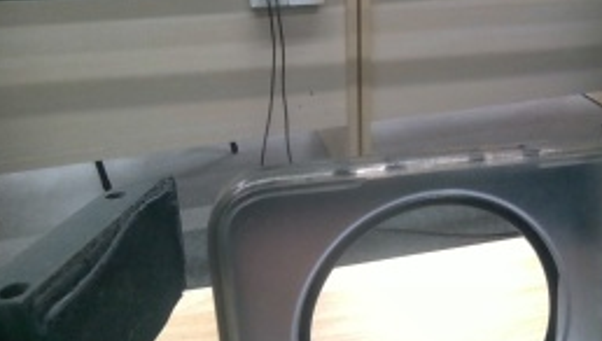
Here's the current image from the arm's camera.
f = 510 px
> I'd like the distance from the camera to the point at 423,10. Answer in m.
approximately 1.31 metres
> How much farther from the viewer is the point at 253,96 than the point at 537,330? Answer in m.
approximately 1.08 metres
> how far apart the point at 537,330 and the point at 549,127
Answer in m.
approximately 1.64 metres
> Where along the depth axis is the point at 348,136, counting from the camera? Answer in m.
approximately 1.46 metres
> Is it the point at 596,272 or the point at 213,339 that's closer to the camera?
the point at 596,272
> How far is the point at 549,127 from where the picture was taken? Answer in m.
approximately 1.68 metres
